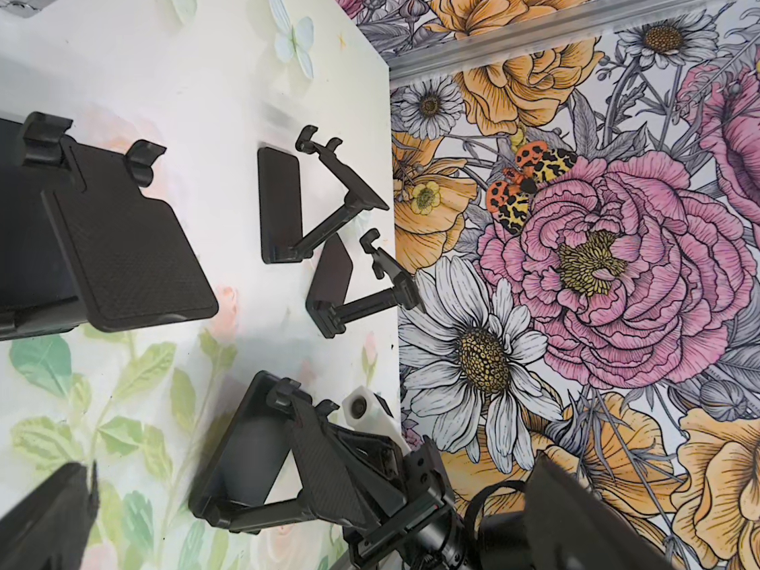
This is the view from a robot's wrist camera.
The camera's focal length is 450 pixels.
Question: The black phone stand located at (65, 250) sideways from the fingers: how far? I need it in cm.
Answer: 10.2 centimeters left.

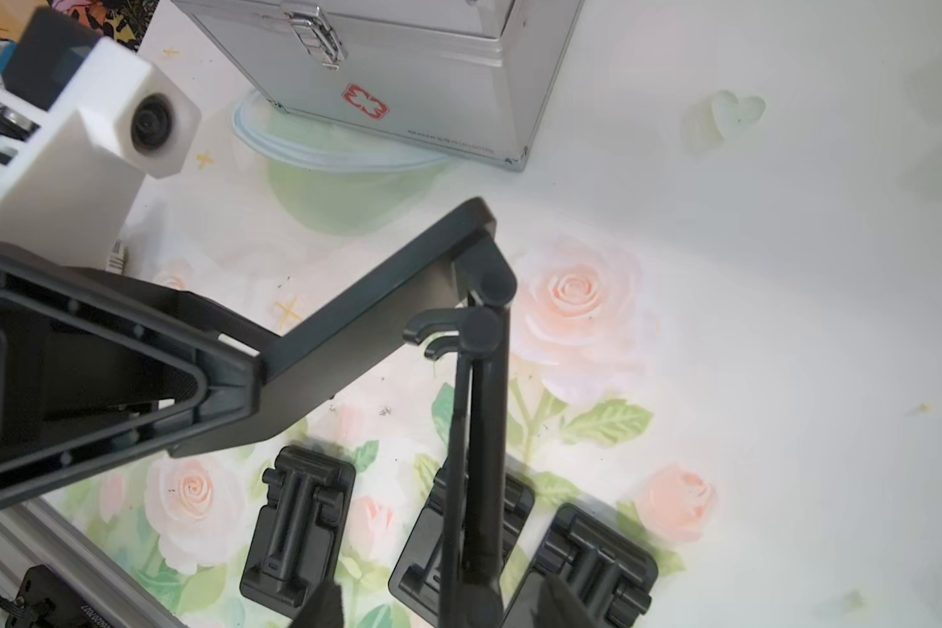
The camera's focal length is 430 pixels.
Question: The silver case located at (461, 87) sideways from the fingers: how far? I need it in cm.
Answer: 1.1 centimeters right.

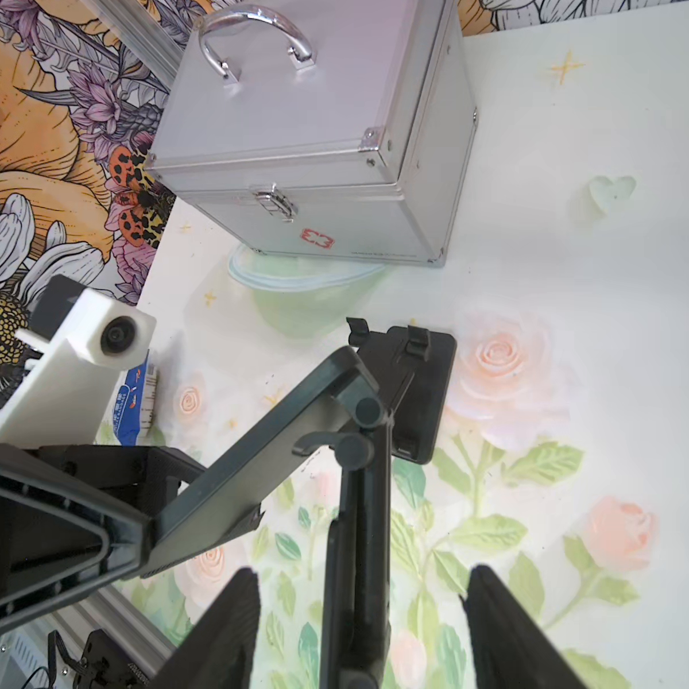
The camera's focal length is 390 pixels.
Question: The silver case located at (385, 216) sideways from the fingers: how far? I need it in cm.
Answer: 1.6 centimeters right.

